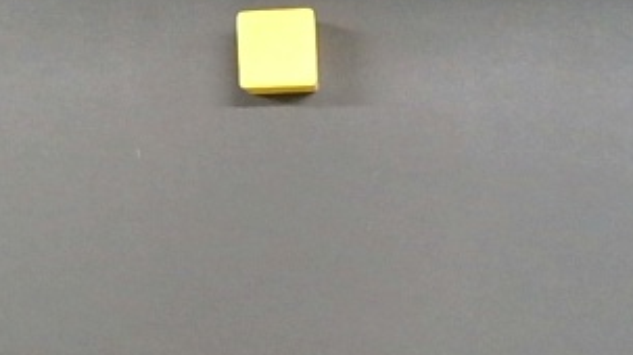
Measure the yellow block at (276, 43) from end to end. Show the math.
Actual size ≈ 5.4 cm
Edge pixels: (275, 9), (279, 92)
Size in pixels = √((279 − 275)² + (92 − 9)²) = 83 px
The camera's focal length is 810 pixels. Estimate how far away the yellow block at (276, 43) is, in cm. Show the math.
Distance from the camera = focal length × actual size / size in pixels = 810 × 5.4 / 83 = 52.7 cm
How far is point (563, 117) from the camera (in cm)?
55.3
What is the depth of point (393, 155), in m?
0.56
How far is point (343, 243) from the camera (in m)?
0.57
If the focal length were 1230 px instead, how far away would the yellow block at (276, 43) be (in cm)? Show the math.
Distance from the camera = focal length × actual size / size in pixels = 1230 × 5.4 / 83 = 80.0 cm
